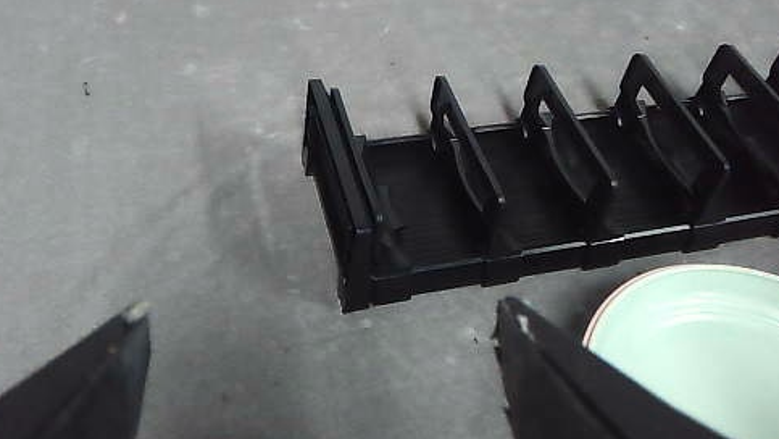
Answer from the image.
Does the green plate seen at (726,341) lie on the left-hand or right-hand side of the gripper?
right
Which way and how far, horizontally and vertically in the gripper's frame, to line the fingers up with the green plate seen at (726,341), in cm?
right 23.1 centimeters, down 18.3 centimeters
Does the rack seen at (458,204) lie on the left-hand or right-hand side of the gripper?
right
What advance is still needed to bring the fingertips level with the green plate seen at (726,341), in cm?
25.5 centimeters
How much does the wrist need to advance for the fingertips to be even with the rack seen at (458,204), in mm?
332 millimeters
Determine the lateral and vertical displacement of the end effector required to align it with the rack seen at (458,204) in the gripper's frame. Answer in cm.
right 8.7 centimeters, down 13.2 centimeters
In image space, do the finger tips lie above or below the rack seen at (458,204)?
below
